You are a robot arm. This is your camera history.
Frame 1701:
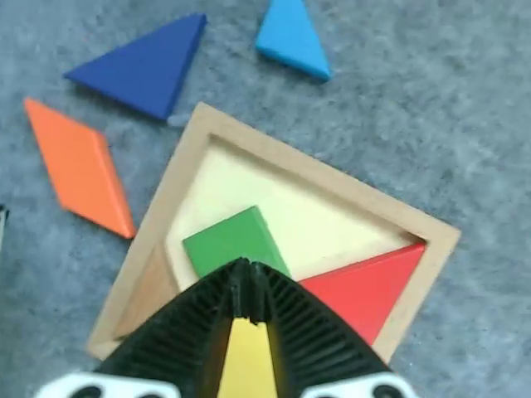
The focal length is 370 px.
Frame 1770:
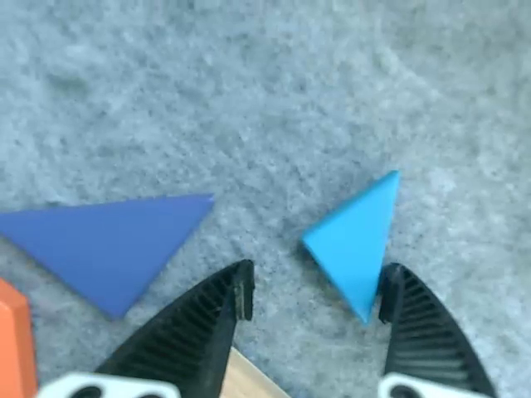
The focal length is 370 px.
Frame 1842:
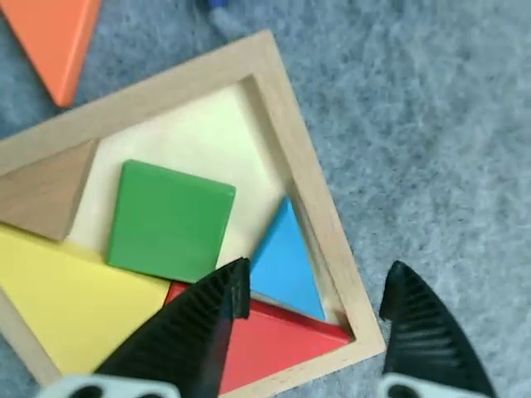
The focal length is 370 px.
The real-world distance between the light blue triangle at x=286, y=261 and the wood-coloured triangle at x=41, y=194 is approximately 0.079 m.
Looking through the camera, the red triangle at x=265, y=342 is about 0.134 m away.
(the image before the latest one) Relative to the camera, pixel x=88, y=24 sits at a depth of 0.106 m.
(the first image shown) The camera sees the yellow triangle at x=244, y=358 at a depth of 0.160 m.
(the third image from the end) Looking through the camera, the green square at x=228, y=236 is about 0.156 m away.
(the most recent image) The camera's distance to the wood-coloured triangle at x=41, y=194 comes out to 0.113 m.
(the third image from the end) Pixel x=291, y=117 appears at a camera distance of 0.160 m.
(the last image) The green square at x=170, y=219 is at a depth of 0.118 m.
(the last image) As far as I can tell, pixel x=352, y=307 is 0.136 m from the camera.
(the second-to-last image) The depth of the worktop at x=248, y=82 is 0.109 m.
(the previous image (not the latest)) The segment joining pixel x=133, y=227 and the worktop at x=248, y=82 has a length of 0.053 m.
